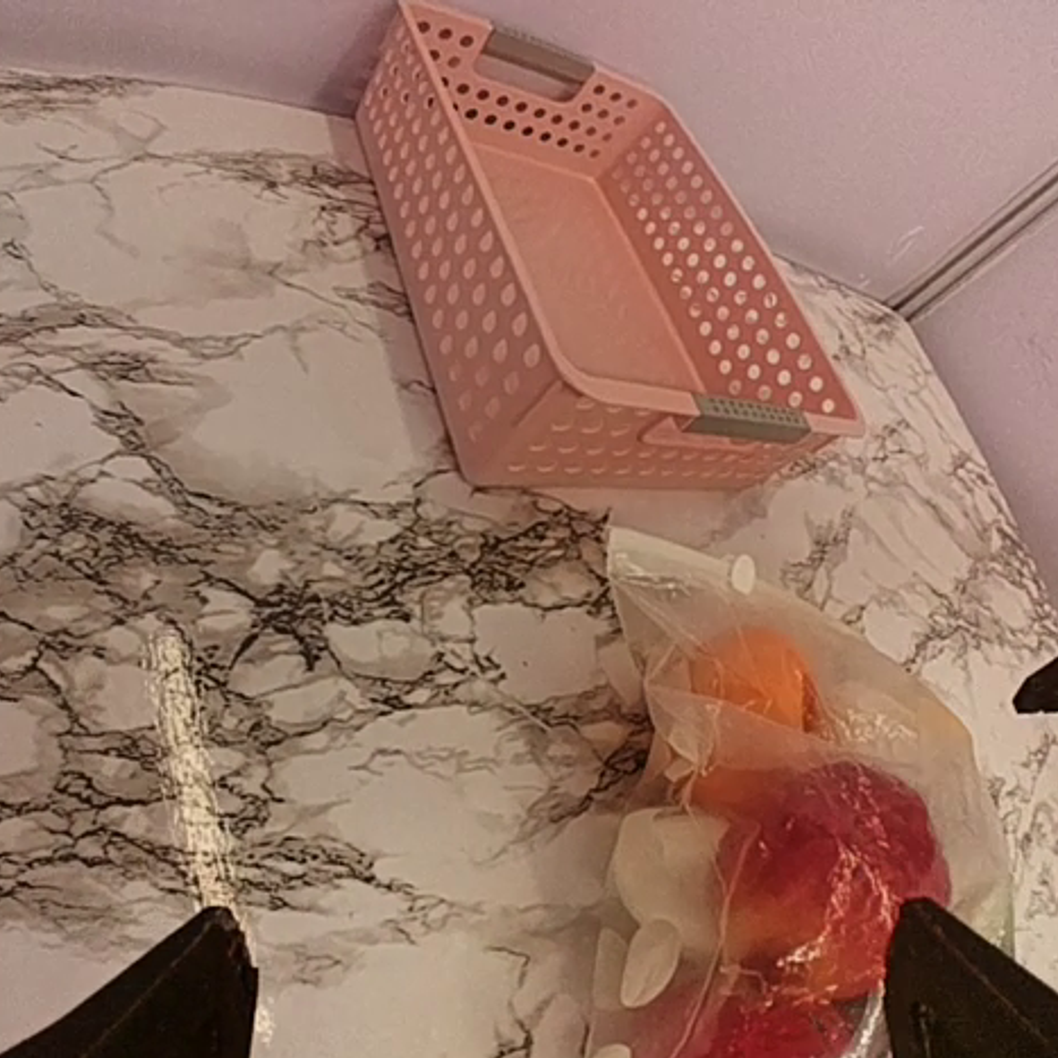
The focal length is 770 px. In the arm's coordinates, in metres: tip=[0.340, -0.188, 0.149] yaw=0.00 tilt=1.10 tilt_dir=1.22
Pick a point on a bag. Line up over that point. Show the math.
Bag: at (809, 798)
Where the gripper would land: (300, 963)
Gap right in the image ≈ 0.114 m
Gap up in the image ≈ 0.045 m
Image right, in the arm's axes = (cos(yaw), sin(yaw)) = (cos(0.00), sin(0.00)) = (1.000, 0.000)
Image up, in the arm's axes = (-sin(yaw), cos(yaw)) = (0.000, 1.000)
Move = gap right * image right + gap up * image up = 0.114 * (1.000, 0.000) + 0.045 * (0.000, 1.000) = (0.114, 0.045) m
Target = tip + move = (0.340, -0.188) + (0.114, 0.045) = (0.454, -0.143) m
Length of the move = sqrt(0.114^2 + 0.045^2) = 0.123 m
Lined up before the move (within 0.02 m)? 0.123 >= 0.02, so no
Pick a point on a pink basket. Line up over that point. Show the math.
Pink basket: at (619, 338)
Where the gripper would land: (300, 963)
Gap right in the image ≈ 0.132 m
Gap up in the image ≈ 0.331 m
Image right, in the arm's axes = (cos(yaw), sin(yaw)) = (cos(0.00), sin(0.00)) = (1.000, 0.000)
Image up, in the arm's axes = (-sin(yaw), cos(yaw)) = (0.000, 1.000)
Move = gap right * image right + gap up * image up = 0.132 * (1.000, 0.000) + 0.331 * (0.000, 1.000) = (0.132, 0.331) m
Target = tip + move = (0.340, -0.188) + (0.132, 0.331) = (0.472, 0.143) m
Length of the move = sqrt(0.132^2 + 0.331^2) = 0.356 m
Lined up before the move (within 0.02 m)? 0.356 >= 0.02, so no
